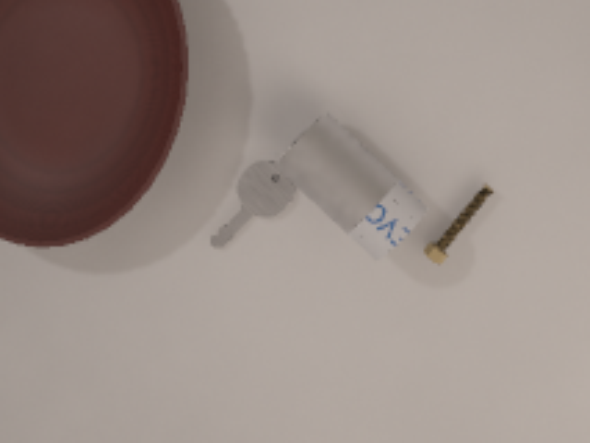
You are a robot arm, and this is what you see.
Prompt: What is the distance between the camera and the point at (552, 181)? (in m) Just the number.
Response: 0.286

Prompt: How far does the bolt near (455, 228) sit from the bowl near (51, 76)? (in m) Just the number.
Response: 0.216

Prompt: Could you work out the distance between the point at (477, 411) and the key near (256, 197)? (in m) Just the number.
Response: 0.154

Prompt: Report the depth value at the key near (256, 197). (in m) Just the number.
Response: 0.314

Prompt: Tell me how far into the scene the bolt near (455, 228) sits, measured from the camera. (in m) Just the number.
Response: 0.293

Prompt: Find the depth of the bowl near (51, 76). (in m) Just the number.
Response: 0.322

Prompt: Say the depth of the point at (502, 236). (in m) Just the number.
Response: 0.296

